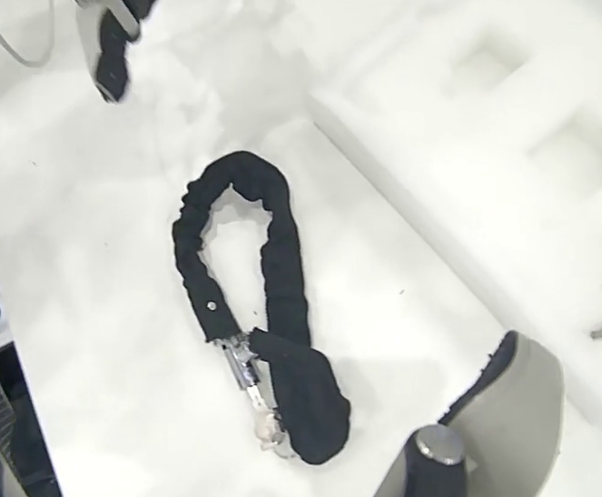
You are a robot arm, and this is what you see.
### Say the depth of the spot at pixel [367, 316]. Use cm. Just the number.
33.8

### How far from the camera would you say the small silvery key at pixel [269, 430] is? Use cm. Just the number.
31.3

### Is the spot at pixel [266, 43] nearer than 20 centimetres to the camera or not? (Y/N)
N

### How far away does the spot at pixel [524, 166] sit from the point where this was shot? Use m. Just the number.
0.323

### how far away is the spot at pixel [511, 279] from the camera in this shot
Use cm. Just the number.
29.9

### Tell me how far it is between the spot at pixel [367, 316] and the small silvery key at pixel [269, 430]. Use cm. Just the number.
11.4

